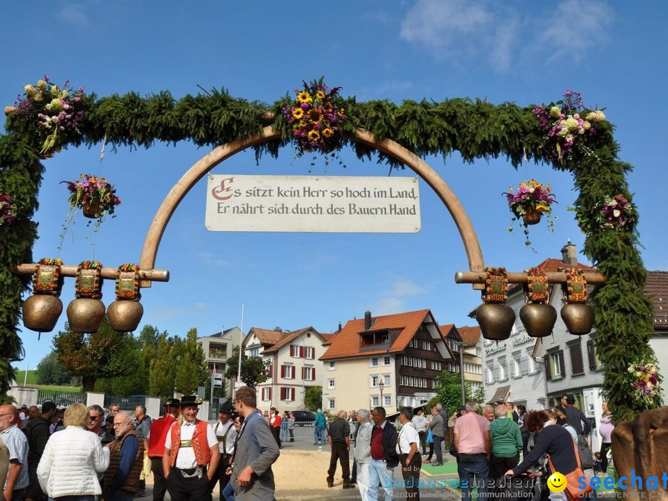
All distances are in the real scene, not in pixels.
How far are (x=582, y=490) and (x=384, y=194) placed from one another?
422cm

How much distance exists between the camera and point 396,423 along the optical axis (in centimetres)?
4470

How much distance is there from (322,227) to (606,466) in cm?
1109

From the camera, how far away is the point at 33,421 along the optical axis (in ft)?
30.5

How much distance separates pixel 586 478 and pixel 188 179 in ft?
20.2

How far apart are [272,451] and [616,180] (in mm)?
5311

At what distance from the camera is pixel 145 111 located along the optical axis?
7626 mm

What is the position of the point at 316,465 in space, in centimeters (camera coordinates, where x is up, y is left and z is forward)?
(-690, 56, 1948)

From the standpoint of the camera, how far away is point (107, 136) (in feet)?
25.3

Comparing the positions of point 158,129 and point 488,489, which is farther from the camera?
point 488,489

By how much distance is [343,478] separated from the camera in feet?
50.9

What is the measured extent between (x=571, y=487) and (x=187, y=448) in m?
4.62

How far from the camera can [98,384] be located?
63179 mm

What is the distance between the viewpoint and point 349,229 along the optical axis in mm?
7419

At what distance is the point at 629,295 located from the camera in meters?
7.18

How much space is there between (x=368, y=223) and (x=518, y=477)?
4309 millimetres

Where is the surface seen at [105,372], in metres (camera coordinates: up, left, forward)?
(-11.40, 21.24, 56.53)

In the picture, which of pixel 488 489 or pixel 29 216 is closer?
pixel 29 216

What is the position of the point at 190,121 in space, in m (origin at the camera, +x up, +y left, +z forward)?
(1.61, 1.78, 7.56)

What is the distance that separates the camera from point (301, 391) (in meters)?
79.8

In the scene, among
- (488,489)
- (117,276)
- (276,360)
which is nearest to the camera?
(117,276)

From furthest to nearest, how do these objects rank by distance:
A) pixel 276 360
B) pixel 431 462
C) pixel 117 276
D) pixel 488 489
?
pixel 276 360 → pixel 431 462 → pixel 488 489 → pixel 117 276

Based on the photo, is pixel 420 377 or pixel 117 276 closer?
pixel 117 276
